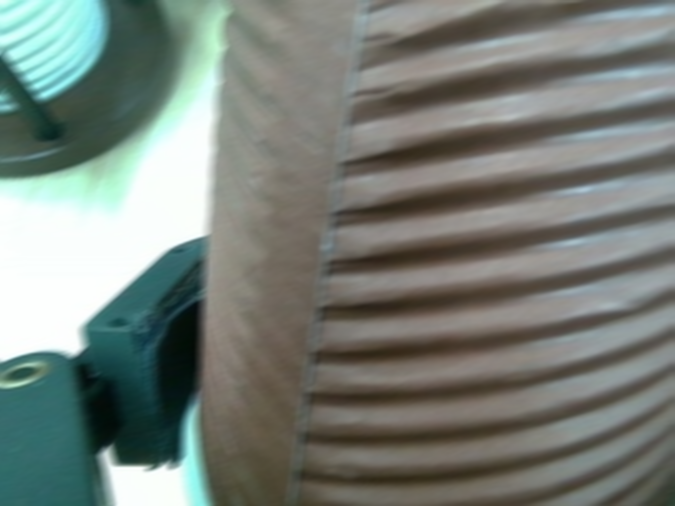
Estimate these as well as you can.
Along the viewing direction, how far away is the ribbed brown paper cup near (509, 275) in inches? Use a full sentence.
Relative to the camera, the ribbed brown paper cup near (509, 275) sits at a depth of 1.8 inches.
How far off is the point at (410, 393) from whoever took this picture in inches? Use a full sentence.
The scene depth at the point at (410, 393) is 1.9 inches.
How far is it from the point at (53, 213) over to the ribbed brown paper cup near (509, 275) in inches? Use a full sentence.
Taking depth into account, the point at (53, 213) and the ribbed brown paper cup near (509, 275) are 6.6 inches apart.
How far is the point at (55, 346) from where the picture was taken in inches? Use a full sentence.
Relative to the camera, the point at (55, 346) sits at a depth of 6.0 inches.
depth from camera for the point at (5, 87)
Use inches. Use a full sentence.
Measured from the camera, the point at (5, 87) is 5.3 inches away.
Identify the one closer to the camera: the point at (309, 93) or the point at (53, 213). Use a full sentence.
Comparing how far the point at (309, 93) and the point at (53, 213) are from the camera, the nearer is the point at (309, 93).
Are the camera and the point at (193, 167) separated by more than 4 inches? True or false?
true
